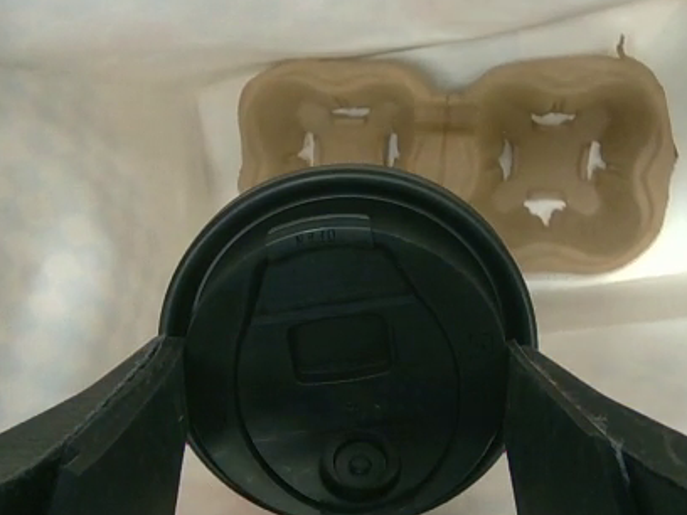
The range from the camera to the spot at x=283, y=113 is 34 centimeters.
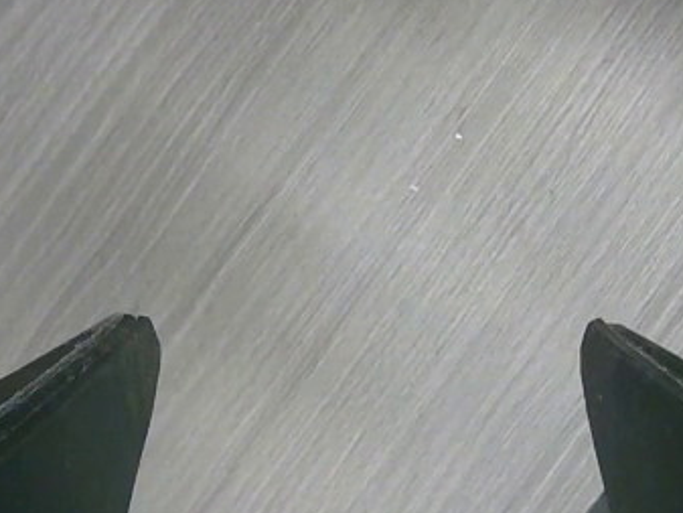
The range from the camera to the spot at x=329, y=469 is 40 centimeters.
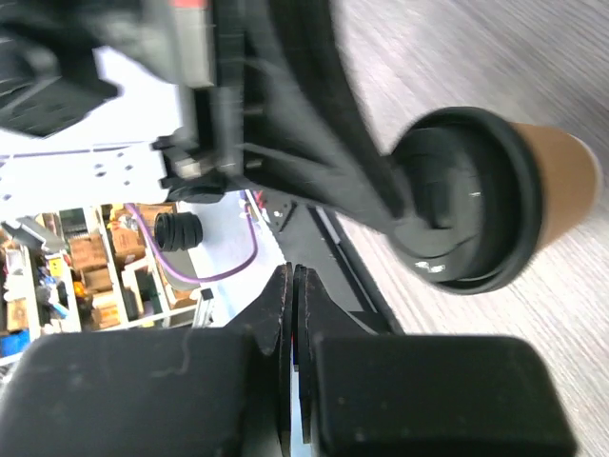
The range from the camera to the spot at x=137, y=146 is 43 centimeters.
